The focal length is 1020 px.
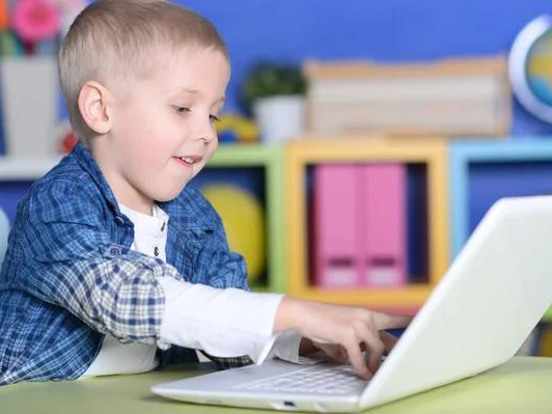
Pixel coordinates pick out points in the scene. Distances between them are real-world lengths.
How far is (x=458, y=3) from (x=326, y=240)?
824 millimetres

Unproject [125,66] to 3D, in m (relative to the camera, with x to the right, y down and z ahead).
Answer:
(-0.18, -0.17, 1.24)

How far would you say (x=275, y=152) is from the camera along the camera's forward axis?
2.66 m

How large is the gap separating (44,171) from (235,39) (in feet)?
2.25

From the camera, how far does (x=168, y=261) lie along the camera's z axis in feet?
4.27

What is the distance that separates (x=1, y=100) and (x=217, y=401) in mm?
2317

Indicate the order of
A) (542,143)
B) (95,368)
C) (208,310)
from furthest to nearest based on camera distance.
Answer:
(542,143), (95,368), (208,310)

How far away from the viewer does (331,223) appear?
2682mm

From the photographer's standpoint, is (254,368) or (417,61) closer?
(254,368)

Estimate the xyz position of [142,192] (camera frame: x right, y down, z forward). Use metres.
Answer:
(-0.17, -0.02, 1.28)

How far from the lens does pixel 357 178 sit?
2.67 m

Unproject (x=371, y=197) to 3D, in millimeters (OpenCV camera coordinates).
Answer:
(252, -25, 2675)

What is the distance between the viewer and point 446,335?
821mm

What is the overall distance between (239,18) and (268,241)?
2.29ft

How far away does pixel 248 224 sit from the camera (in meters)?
2.75

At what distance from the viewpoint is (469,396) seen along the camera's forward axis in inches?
35.1

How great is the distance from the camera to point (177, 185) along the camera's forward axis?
4.13 feet

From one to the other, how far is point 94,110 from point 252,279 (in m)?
1.61

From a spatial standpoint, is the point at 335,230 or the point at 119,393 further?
the point at 335,230

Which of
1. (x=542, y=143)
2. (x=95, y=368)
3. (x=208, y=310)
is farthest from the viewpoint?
(x=542, y=143)

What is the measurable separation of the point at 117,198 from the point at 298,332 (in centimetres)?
37

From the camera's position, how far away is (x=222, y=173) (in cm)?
302
